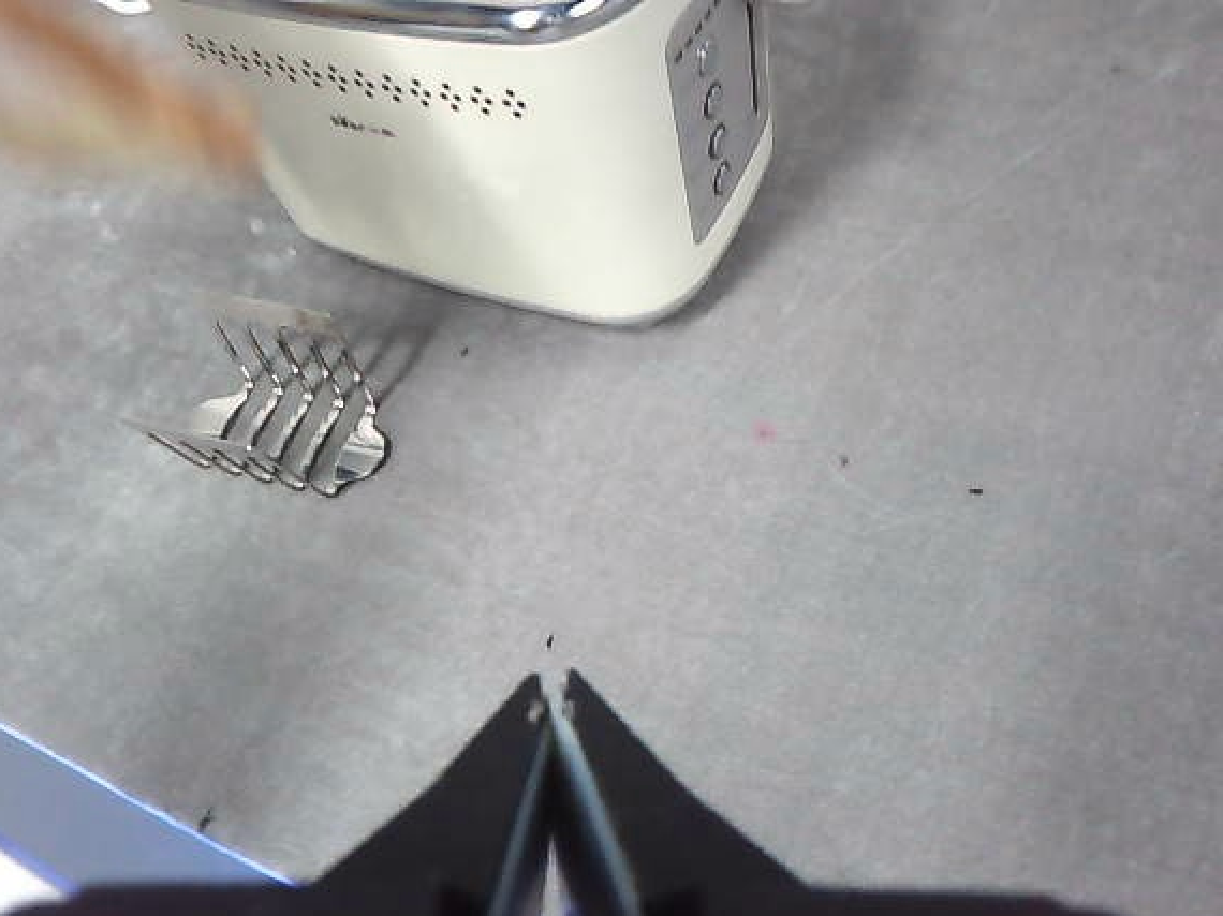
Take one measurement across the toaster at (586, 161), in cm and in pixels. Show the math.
Physical span: about 24.2 cm
Edge pixels: (262, 161), (767, 161)
Span in pixels = 767 - 262 = 505 px
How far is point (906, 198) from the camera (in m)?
0.471
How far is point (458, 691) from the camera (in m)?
0.413
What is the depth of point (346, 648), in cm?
43.6
